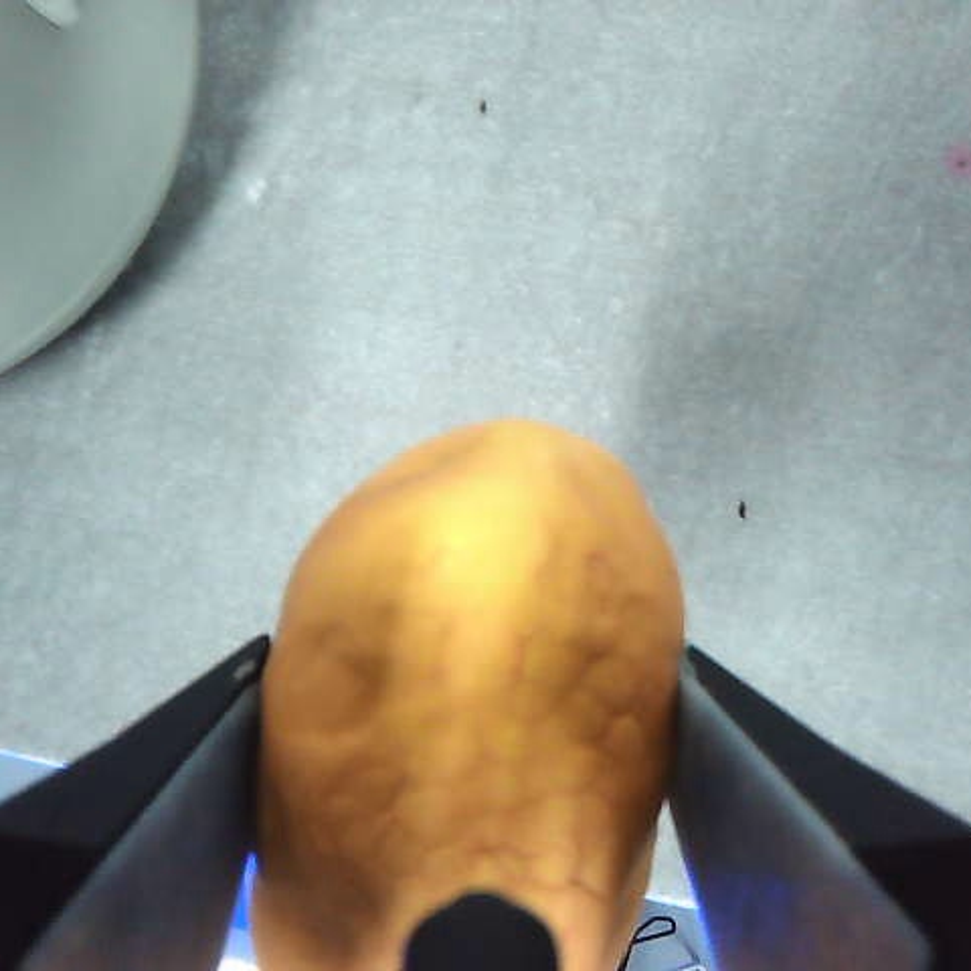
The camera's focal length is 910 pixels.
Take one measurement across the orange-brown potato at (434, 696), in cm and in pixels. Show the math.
Real size: about 4.9 cm
Edge pixels: (264, 689), (672, 706)
Size in the image = sqrt((672 - 264)^2 + (706 - 689)^2) = 408 px
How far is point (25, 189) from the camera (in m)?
0.253
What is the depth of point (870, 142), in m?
0.302
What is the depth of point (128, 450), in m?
0.334
